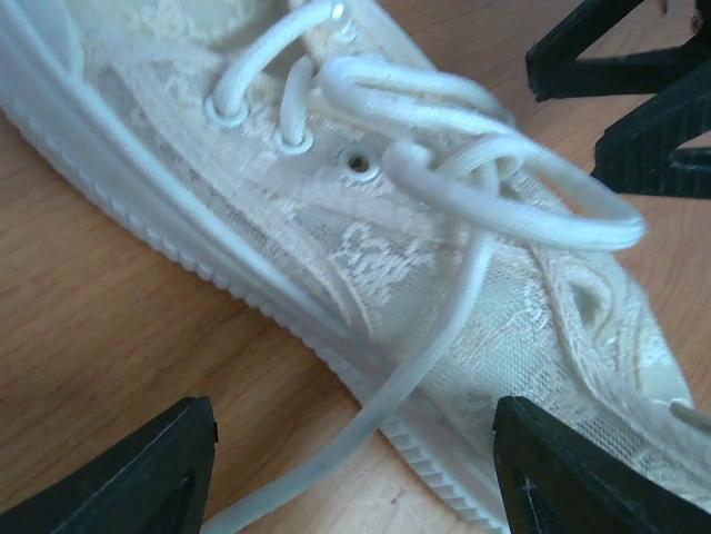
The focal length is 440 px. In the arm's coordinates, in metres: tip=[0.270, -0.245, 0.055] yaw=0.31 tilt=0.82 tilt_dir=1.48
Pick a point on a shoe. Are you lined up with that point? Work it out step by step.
Shoe: pixel (282, 147)
Going straight down, the gripper lands at: (343, 424)
Error right in the picture: about -0.022 m
Error up in the picture: about 0.057 m
Picture right, in the arm's axes = (cos(yaw), sin(yaw)) = (cos(0.31), sin(0.31)) = (0.952, 0.305)
Picture up, in the arm's axes = (-sin(yaw), cos(yaw)) = (-0.305, 0.952)
Move = error right * picture right + error up * picture up = -0.022 * (0.952, 0.305) + 0.057 * (-0.305, 0.952) = (-0.038, 0.048) m
Target = tip + move = (0.270, -0.245) + (-0.038, 0.048) = (0.232, -0.197) m
Distance to move = sqrt((-0.038)^2 + 0.048^2) = 0.061 m
Lined up (within 0.02 m)? 0.061 >= 0.02, so no
